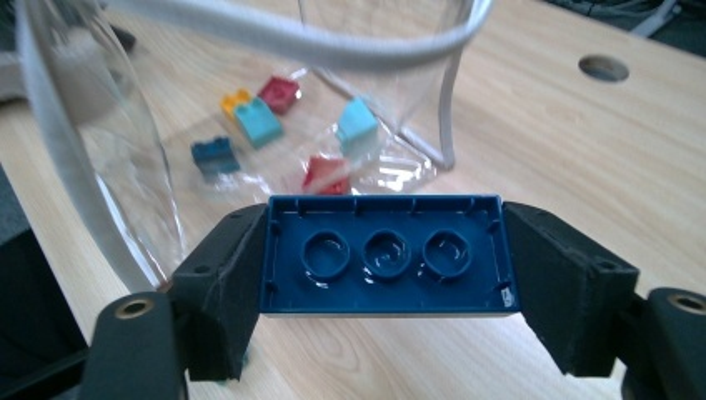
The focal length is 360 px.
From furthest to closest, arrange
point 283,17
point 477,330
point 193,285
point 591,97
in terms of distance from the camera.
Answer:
1. point 283,17
2. point 591,97
3. point 477,330
4. point 193,285

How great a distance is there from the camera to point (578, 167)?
0.306 meters

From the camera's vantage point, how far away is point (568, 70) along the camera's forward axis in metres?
0.384

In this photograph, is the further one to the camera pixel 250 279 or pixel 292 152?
pixel 292 152

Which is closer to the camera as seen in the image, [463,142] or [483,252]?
[483,252]

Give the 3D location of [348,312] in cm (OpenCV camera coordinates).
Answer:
(-0.1, 2.7, 8.7)

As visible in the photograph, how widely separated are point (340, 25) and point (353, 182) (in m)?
0.252

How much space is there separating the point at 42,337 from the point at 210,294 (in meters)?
0.384

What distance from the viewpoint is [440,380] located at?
216 mm

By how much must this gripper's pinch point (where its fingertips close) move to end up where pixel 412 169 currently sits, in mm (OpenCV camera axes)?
(43, -36, 200)

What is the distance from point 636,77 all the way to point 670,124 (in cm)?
7.1

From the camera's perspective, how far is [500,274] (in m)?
0.093

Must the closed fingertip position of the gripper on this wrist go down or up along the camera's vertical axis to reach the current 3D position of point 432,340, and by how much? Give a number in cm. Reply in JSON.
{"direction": "down", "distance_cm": 8.0}

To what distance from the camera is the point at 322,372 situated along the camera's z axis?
221mm

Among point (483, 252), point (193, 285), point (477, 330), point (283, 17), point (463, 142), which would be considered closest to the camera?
point (193, 285)

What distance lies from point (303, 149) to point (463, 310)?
0.865 ft

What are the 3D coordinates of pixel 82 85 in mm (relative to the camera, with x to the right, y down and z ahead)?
(-93, -40, 124)

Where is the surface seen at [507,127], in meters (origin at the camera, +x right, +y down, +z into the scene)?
(0.145, -0.069, 0.338)

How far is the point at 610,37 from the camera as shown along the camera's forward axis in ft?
1.369

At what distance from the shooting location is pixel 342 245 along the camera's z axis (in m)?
0.095

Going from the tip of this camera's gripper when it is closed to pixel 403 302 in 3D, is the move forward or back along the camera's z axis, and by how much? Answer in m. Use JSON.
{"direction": "back", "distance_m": 0.022}

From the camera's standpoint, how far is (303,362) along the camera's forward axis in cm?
22.5

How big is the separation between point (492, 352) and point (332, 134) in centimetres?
22.2

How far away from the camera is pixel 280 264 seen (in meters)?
0.095

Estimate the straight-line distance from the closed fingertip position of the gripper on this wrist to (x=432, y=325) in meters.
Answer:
0.149

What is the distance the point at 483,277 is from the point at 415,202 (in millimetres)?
26

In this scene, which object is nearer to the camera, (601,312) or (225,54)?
(601,312)
